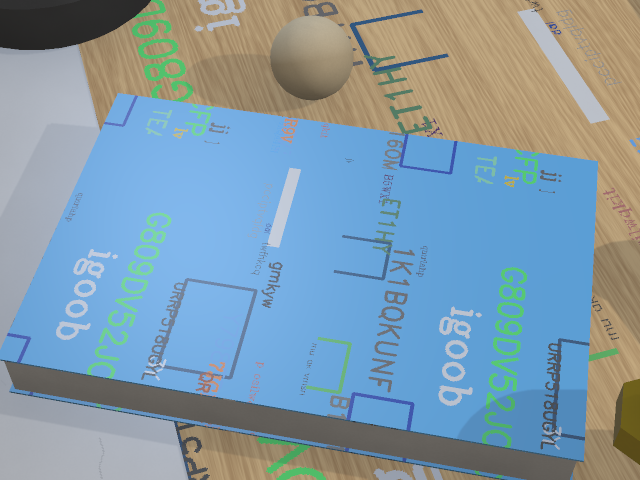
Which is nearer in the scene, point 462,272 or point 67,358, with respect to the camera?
point 67,358

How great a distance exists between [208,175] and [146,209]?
0.034 meters

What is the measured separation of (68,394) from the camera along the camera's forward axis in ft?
1.491

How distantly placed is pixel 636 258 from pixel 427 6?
7.95 inches

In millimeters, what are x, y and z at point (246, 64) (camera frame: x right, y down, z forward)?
(-40, -95, 592)

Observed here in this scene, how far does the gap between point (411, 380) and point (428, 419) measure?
1.9 cm

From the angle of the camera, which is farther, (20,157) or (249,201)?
(20,157)

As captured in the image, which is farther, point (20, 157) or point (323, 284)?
point (20, 157)

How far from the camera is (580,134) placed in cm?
55.9

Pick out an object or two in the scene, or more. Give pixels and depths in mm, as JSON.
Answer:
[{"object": "ball", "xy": [311, 57], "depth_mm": 542}]

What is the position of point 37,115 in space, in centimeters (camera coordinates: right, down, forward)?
(-14.6, -6.4, 56.7)

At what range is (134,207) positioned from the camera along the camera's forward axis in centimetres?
49.2

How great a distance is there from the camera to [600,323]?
0.484 m

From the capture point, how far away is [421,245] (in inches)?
18.86

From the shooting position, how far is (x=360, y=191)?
49.9 cm

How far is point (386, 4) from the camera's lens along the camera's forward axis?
0.625 meters

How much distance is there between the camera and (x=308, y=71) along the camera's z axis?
0.544 m

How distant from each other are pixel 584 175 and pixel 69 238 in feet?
0.770
